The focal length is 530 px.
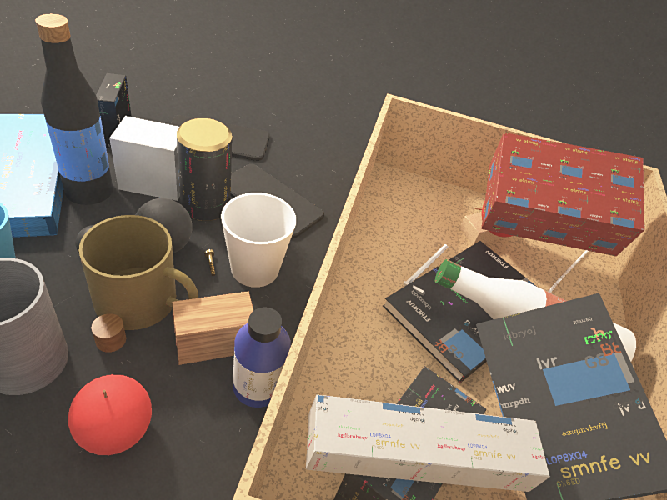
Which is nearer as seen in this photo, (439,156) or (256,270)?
(256,270)

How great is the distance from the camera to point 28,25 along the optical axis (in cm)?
98.9

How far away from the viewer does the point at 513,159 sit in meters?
0.644

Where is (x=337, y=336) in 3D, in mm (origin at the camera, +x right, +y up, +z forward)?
(4, -100, 616)

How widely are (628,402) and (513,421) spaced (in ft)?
0.344

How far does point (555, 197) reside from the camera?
62.0cm

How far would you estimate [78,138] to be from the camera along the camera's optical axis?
2.061 feet

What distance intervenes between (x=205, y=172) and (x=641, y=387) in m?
0.509

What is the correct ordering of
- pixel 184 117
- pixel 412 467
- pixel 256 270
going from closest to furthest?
pixel 412 467 → pixel 256 270 → pixel 184 117

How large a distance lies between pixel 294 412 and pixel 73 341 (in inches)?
9.64

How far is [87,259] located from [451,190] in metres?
0.535

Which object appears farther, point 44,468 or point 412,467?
point 44,468

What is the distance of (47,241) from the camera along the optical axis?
0.648m

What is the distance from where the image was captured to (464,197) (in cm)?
83.3

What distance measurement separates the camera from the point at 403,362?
60.6 cm

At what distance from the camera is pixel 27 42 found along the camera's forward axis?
0.947 meters

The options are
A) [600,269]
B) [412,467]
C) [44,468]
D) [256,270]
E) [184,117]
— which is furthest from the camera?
[184,117]

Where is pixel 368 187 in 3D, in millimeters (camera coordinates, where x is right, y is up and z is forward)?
(54, 96, 814)

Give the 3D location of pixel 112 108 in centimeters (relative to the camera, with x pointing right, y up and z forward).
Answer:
(-30.7, 19.6, 73.9)

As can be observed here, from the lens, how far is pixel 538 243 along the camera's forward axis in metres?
0.785

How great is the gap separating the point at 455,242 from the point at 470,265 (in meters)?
0.065

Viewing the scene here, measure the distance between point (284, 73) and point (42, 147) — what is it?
1.536ft

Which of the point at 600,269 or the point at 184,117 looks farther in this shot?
the point at 184,117
